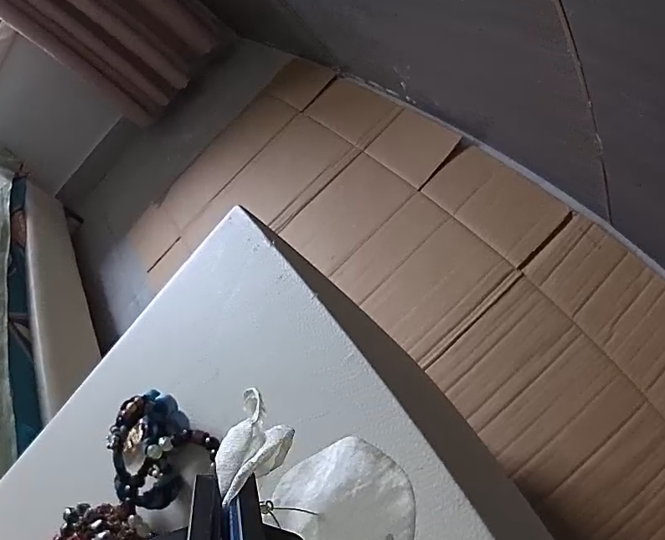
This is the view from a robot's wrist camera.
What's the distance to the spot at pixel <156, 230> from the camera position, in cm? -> Roughly 129.0cm
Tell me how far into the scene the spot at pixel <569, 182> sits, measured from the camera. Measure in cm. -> Roughly 68.0cm
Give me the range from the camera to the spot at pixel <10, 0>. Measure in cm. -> Roughly 111.0cm
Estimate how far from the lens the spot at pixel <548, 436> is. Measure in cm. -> Roughly 56.4cm
